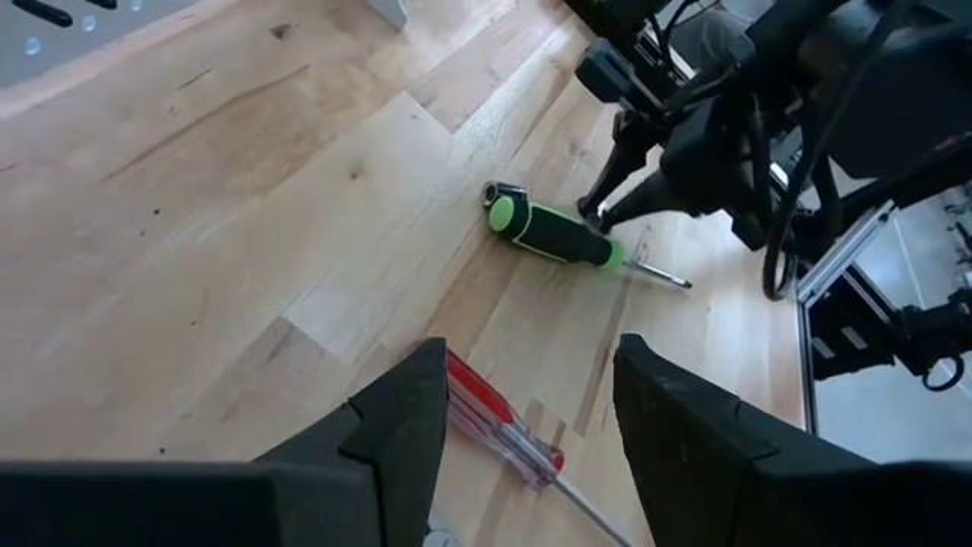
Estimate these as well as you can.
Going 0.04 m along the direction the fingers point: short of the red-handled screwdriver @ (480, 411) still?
Yes
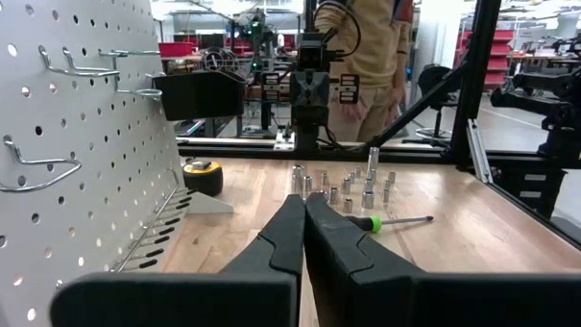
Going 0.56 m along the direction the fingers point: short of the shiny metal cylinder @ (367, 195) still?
No
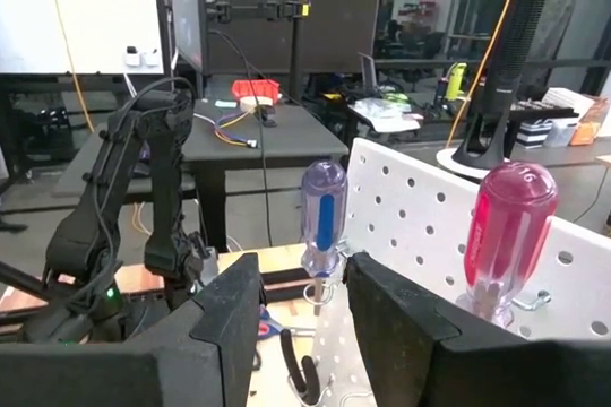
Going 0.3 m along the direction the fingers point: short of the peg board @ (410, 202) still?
No
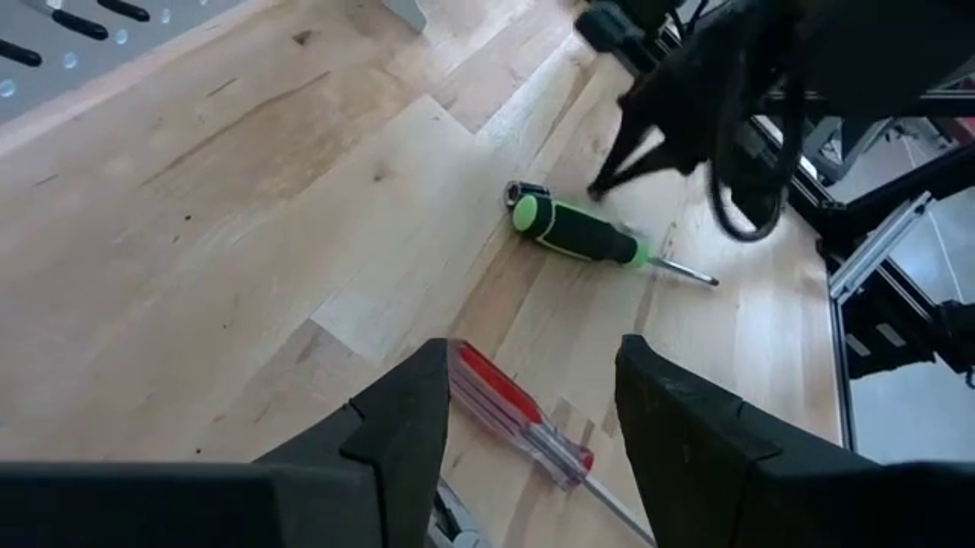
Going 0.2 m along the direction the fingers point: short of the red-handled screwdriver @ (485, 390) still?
No
